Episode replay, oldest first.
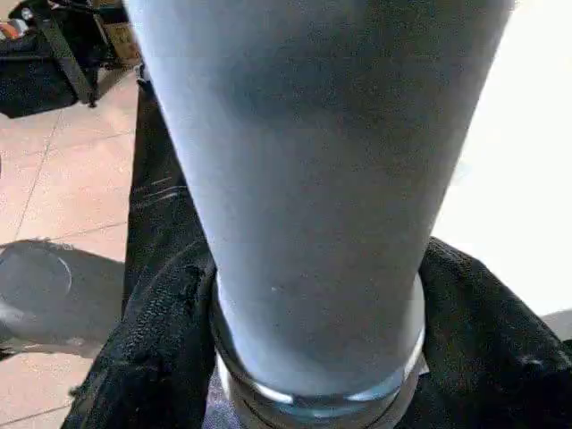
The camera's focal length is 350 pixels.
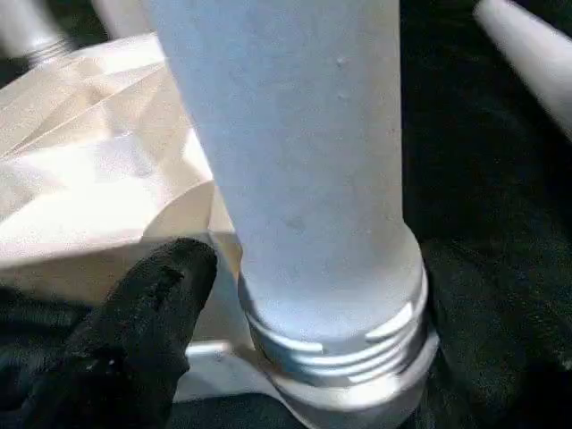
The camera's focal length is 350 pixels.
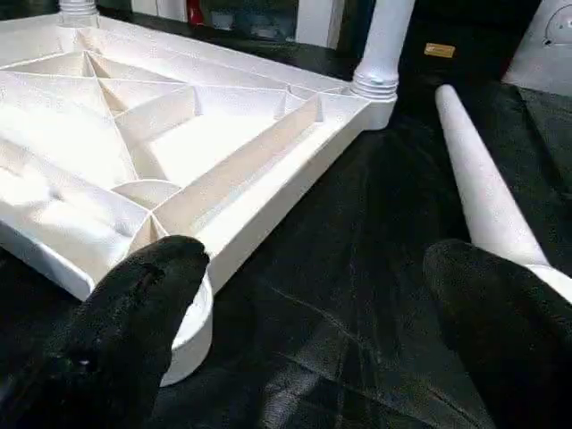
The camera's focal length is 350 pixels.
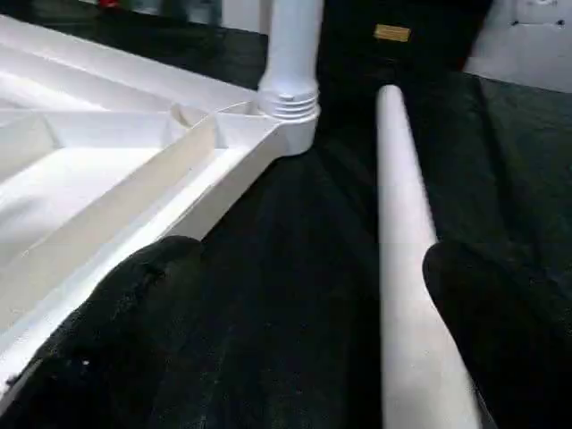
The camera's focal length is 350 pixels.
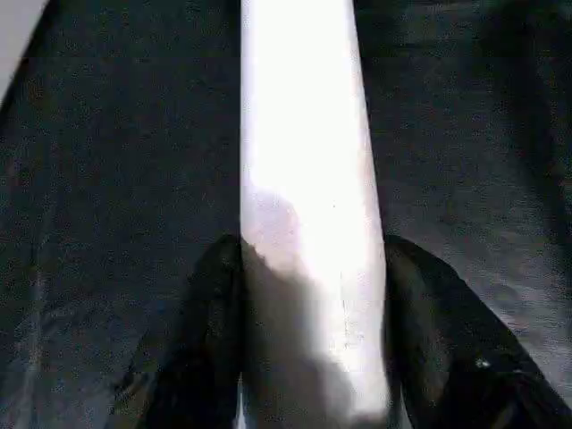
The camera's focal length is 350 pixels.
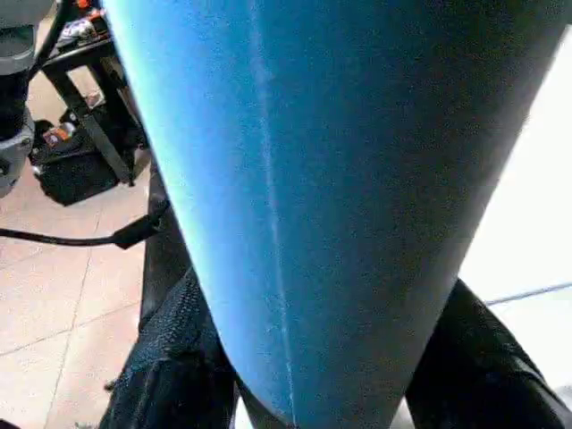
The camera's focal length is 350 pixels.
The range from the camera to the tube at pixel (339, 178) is 3.7 cm.
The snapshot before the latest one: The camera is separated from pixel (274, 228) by 8.7 cm.
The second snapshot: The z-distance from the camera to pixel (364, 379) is 8.2 cm.
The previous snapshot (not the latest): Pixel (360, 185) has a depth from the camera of 9.1 cm.
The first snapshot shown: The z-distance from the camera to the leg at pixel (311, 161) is 4.3 cm.
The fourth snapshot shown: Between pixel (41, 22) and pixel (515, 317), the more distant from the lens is pixel (41, 22).
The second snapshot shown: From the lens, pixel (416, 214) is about 20.0 cm away.
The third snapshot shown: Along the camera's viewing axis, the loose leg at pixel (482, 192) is 28.8 cm out.
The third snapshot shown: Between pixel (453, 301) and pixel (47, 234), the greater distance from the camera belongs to pixel (47, 234).
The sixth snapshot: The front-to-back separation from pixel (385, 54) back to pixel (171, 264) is 27.2 cm.
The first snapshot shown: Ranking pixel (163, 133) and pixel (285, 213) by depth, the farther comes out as pixel (163, 133).
